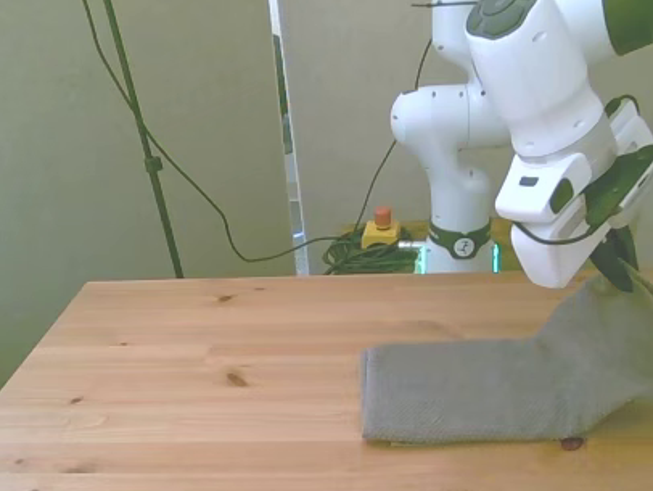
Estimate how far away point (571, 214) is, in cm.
61.7
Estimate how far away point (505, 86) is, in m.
0.54
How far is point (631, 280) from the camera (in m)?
0.70
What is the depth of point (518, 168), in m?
0.61
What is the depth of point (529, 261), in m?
0.62
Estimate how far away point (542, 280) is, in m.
0.63
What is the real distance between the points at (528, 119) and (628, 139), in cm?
14.2
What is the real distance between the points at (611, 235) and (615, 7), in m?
0.22
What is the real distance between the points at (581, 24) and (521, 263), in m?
0.22
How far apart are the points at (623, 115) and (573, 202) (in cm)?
12.3
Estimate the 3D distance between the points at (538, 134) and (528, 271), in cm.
13.5
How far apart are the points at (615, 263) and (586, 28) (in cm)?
23.7
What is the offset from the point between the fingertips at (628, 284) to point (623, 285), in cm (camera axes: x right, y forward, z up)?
-1.0, -1.1, -0.2
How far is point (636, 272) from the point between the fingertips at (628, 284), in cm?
1.8
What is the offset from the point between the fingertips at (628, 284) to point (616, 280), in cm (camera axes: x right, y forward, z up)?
-1.8, -1.3, 0.3
